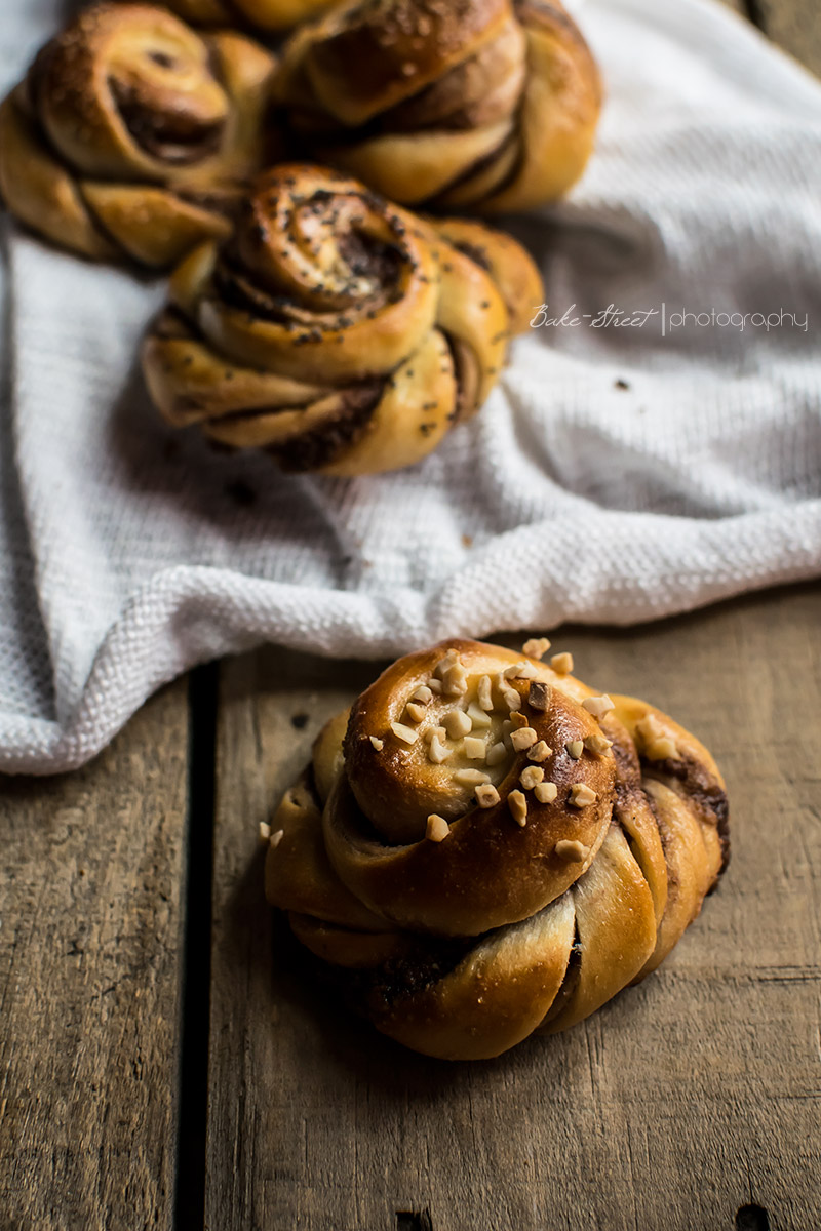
Operator: What's the grasp width for the braided pastry @ [495, 848] (inches)? No need to be exact. Tell me briefly.
Robot: Something like 4in.
Operator: From where this photo was taken, how far away is the braided pastry @ [495, 848] (inches)? No need to be exact. Answer in a sentence.
Robot: It's roughly 11in from the lens.
